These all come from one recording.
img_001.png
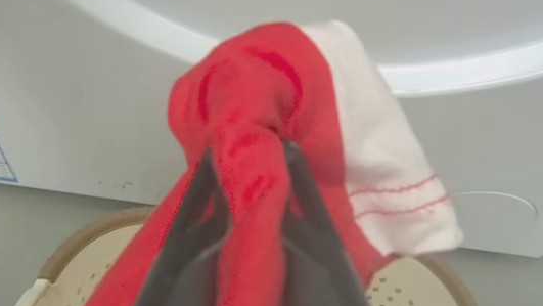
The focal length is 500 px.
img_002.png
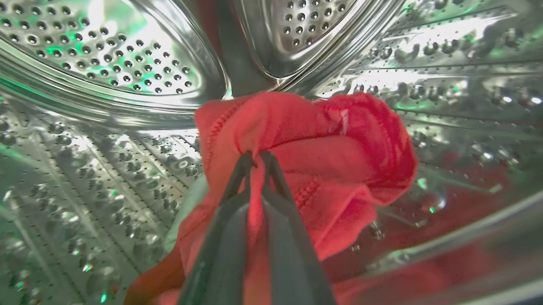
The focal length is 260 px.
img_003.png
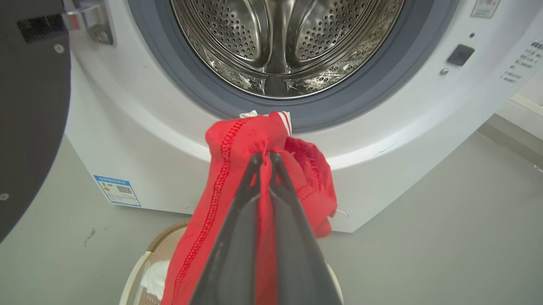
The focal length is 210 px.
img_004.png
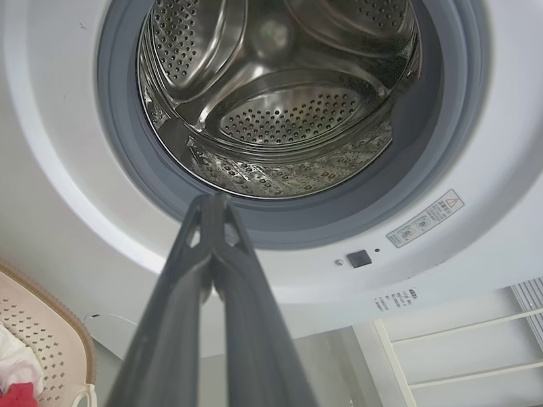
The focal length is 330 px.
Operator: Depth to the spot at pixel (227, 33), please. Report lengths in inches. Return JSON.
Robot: {"value_in": 24.0}
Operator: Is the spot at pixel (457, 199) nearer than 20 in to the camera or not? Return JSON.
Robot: {"value": true}
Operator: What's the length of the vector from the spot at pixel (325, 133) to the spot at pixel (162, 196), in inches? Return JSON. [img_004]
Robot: {"value_in": 18.5}
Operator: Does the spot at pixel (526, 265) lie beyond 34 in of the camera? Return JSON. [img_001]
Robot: {"value": false}
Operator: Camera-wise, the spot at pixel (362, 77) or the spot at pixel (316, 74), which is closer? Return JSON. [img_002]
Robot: {"value": "spot at pixel (362, 77)"}
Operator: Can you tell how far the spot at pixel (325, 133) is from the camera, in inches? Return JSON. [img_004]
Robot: {"value_in": 29.5}
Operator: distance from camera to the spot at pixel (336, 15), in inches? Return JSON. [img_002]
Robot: {"value_in": 12.0}
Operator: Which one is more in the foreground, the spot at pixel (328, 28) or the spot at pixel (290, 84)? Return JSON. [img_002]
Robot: {"value": "spot at pixel (328, 28)"}
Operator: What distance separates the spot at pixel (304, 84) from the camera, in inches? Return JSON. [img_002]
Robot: {"value_in": 14.1}
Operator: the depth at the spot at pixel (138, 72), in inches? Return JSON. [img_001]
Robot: {"value_in": 13.3}
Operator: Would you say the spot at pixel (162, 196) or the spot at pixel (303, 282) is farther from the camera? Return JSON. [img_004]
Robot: {"value": "spot at pixel (303, 282)"}
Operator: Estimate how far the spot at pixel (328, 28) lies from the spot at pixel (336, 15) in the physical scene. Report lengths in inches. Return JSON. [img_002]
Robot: {"value_in": 0.6}
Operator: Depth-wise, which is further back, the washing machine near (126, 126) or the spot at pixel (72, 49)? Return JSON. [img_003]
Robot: {"value": "washing machine near (126, 126)"}
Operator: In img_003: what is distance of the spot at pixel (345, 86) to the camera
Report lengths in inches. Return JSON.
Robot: {"value_in": 12.9}
